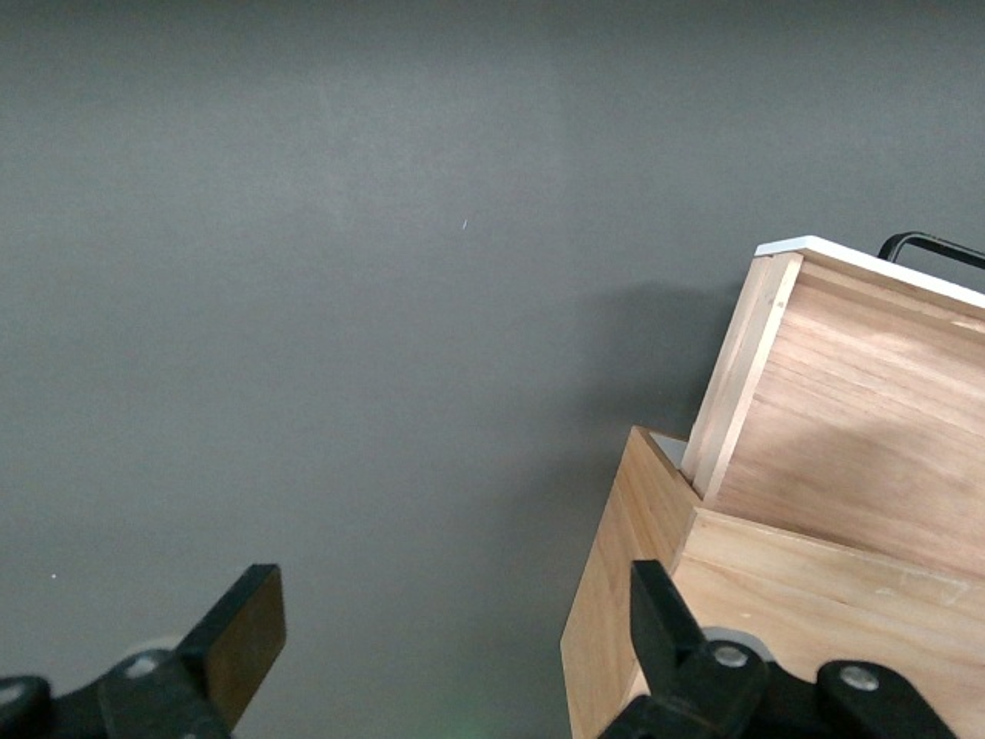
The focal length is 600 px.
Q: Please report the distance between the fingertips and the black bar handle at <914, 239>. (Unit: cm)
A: 43.2
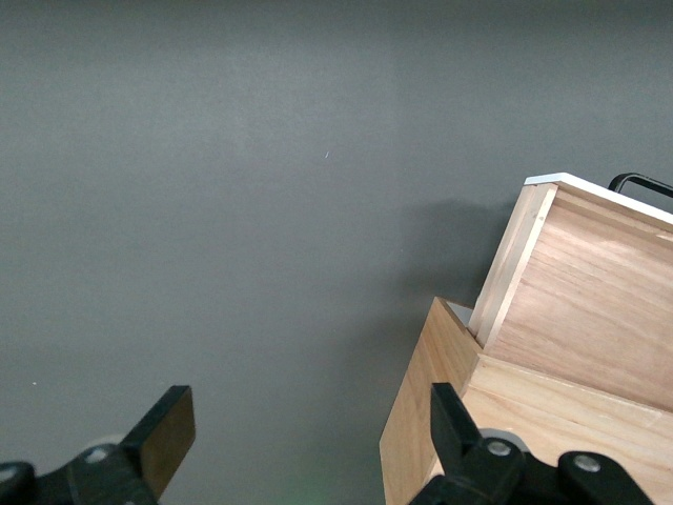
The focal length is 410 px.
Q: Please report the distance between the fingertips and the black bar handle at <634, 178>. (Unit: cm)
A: 44.1
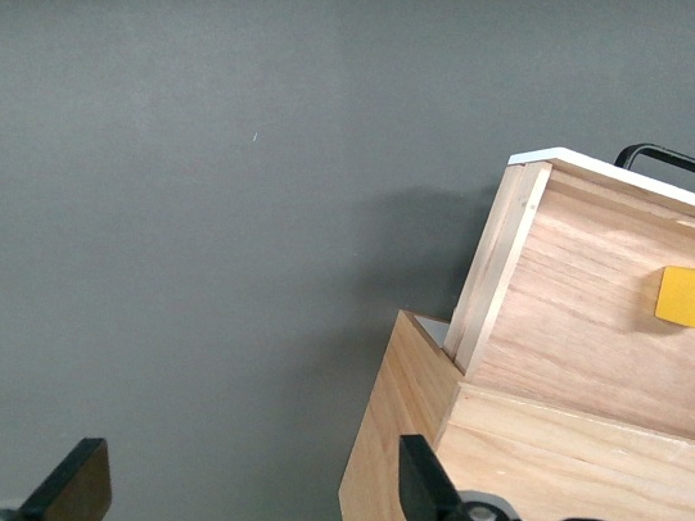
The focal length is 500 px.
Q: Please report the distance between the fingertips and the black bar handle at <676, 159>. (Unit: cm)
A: 44.7
